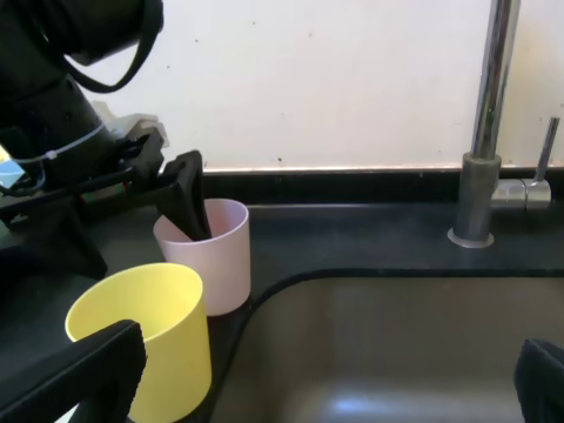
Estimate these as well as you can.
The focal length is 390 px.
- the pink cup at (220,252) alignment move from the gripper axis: 9.0 cm left, 9.2 cm down.
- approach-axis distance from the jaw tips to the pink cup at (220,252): 18.2 cm.
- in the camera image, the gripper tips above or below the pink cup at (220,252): Below.
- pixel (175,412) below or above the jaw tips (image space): Below.
